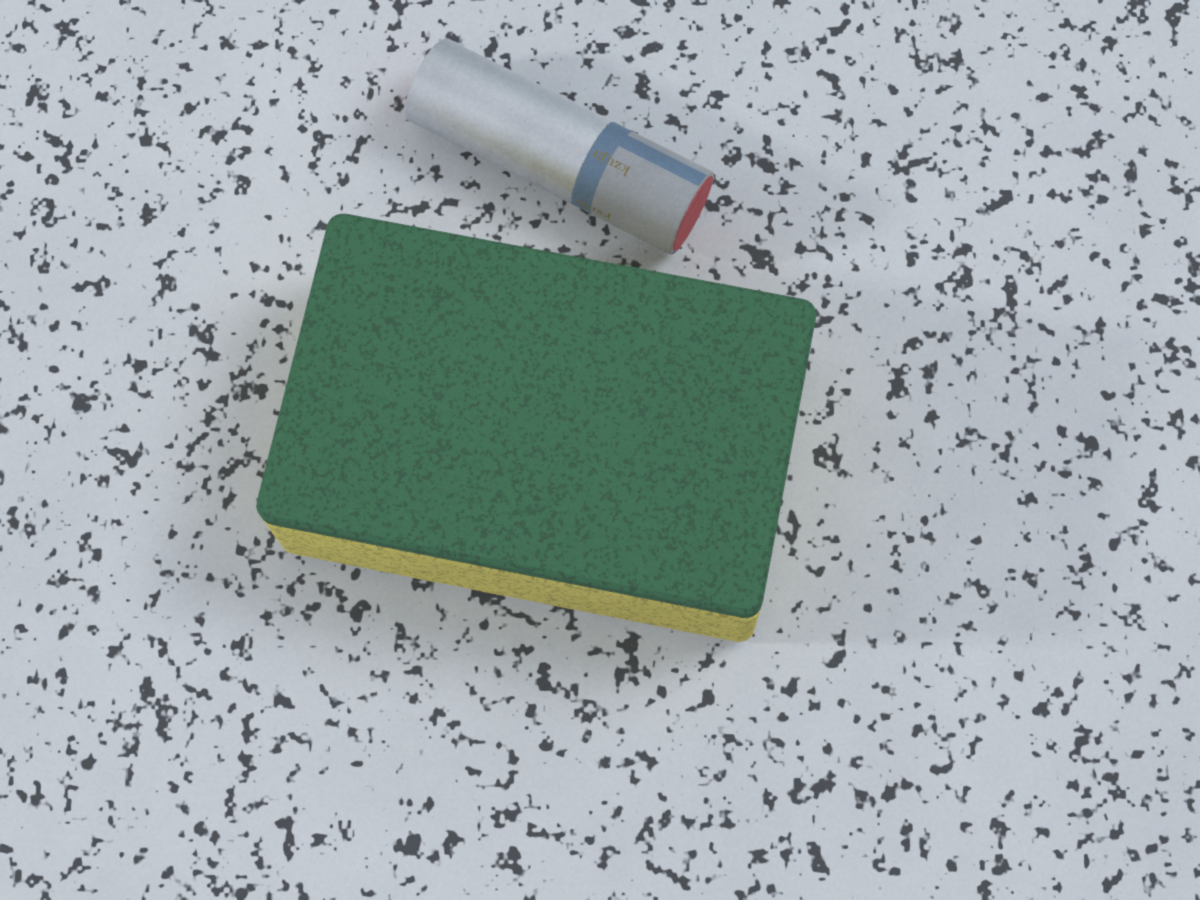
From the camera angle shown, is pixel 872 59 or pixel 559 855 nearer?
pixel 559 855

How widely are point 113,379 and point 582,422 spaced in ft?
0.378

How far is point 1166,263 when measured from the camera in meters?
0.487

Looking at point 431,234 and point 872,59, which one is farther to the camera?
point 872,59

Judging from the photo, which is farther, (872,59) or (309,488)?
(872,59)

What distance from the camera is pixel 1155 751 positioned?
0.458 metres

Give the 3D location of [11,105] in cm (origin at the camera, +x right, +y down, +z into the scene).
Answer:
(-13.9, -8.2, 50.2)

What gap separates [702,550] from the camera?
17.15 inches

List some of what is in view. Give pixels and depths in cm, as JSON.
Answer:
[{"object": "battery", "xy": [558, 145], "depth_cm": 47.5}]

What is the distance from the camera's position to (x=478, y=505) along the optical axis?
0.439 metres

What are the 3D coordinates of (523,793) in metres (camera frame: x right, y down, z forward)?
(-0.017, 0.074, 0.457)

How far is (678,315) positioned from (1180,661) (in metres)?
0.134

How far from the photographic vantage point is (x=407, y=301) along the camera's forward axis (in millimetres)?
451

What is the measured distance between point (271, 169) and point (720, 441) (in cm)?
13.3

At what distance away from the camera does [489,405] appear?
44.5 centimetres

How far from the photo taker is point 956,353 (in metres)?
0.482

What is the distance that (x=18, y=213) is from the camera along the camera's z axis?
495mm
